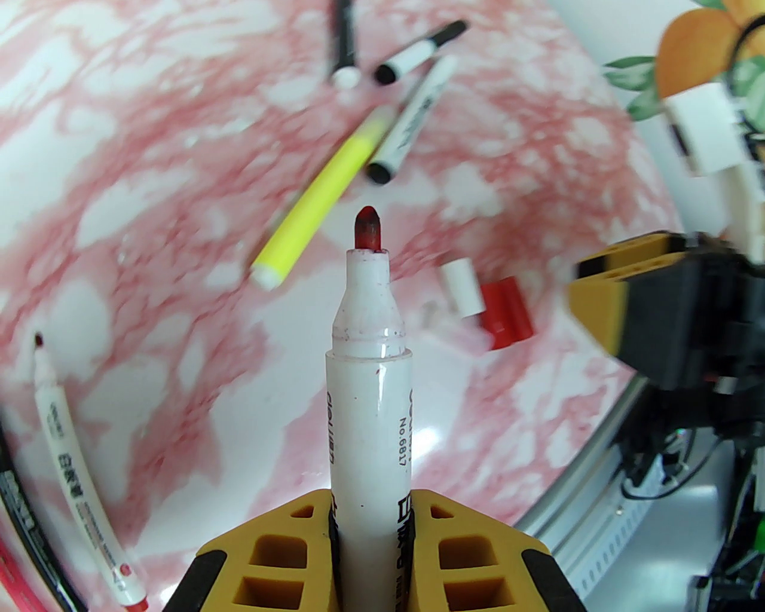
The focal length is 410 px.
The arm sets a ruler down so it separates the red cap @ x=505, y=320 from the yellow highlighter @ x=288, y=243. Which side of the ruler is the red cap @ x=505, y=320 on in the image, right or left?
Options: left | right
right
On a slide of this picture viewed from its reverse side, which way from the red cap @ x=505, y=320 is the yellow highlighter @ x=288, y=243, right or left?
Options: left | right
right
